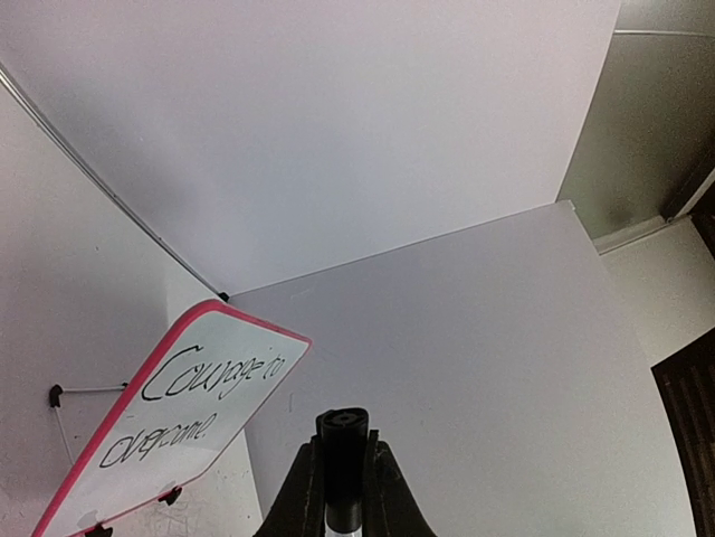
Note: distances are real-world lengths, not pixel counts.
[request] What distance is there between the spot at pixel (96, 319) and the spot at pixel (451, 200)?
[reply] 73.3 cm
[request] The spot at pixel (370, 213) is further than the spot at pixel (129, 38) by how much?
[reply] 45.4 cm
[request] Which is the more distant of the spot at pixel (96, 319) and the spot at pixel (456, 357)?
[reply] The spot at pixel (456, 357)
